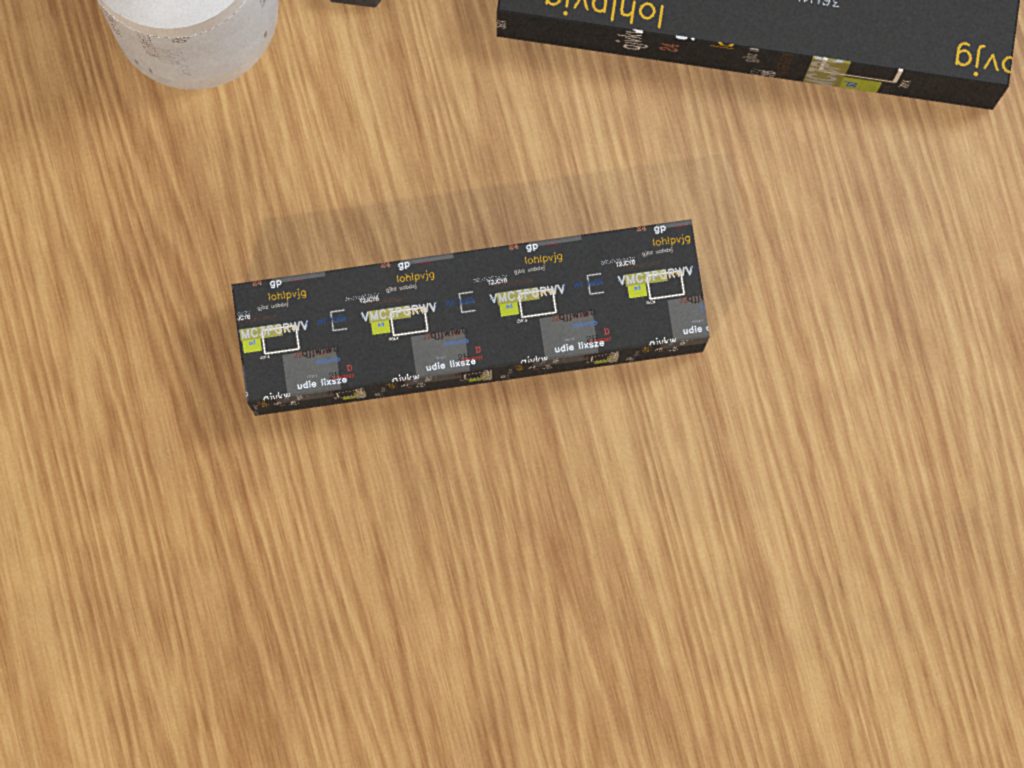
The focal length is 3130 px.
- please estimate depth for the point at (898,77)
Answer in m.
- 1.24 metres
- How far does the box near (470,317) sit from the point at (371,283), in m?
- 0.04 metres
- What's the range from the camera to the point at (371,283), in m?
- 1.22 metres
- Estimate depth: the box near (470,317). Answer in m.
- 1.21 metres
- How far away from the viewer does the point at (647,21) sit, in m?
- 1.23 metres
